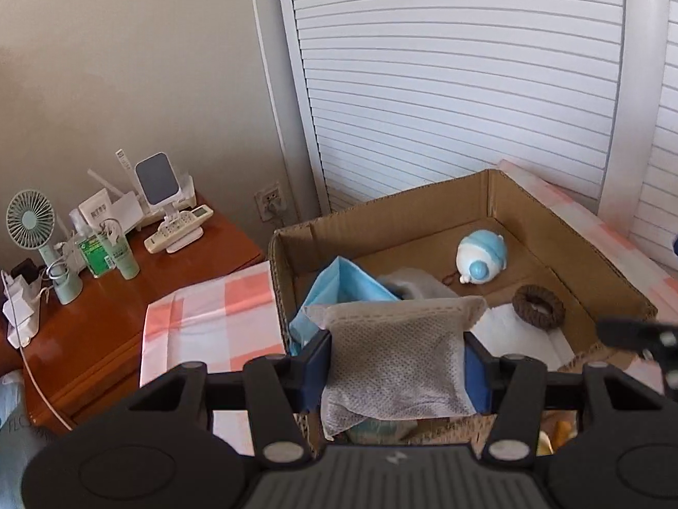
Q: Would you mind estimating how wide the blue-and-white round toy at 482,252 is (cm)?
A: 4.6 centimeters or so.
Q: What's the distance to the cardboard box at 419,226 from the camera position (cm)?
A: It's roughly 42.5 centimeters from the lens.
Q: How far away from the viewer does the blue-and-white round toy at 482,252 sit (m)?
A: Estimated at 0.338 meters.
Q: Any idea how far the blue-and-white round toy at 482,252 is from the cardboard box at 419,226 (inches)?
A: That's roughly 4.1 inches.
